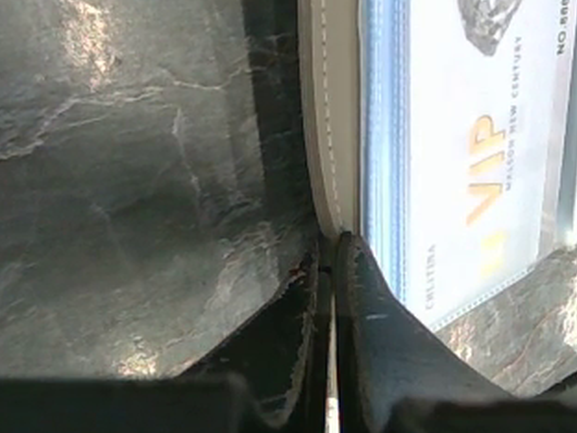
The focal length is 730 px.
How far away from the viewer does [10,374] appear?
134 mm

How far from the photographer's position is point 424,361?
3.40 inches

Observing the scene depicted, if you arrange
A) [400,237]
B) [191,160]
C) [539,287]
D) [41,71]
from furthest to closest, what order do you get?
[539,287], [400,237], [191,160], [41,71]

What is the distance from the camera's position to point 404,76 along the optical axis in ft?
0.47

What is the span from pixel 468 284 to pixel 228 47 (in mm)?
92

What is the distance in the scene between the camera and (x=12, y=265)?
0.414 feet

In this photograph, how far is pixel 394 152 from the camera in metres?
0.15

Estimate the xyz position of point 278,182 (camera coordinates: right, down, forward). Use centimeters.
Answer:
(-0.2, -0.7, 14.9)

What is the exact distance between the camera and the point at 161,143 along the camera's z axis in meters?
0.13

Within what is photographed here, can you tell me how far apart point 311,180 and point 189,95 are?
0.03m

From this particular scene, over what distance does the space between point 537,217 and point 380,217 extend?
0.06 meters

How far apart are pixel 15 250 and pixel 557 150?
132 mm

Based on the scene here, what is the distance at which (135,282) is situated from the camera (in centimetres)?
14.1

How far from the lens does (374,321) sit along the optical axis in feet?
0.33

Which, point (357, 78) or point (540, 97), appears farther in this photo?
point (540, 97)

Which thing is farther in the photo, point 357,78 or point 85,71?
point 357,78

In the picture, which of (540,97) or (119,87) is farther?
(540,97)

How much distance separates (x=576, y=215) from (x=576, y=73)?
0.04m

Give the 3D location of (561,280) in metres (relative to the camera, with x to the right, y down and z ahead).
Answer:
(0.086, 0.020, 0.225)

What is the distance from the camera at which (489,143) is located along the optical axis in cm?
16.6

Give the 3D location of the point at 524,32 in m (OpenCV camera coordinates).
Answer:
(0.053, -0.042, 0.158)

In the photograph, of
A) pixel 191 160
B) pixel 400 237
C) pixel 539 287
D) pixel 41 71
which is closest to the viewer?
pixel 41 71

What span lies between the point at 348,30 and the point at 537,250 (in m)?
0.10
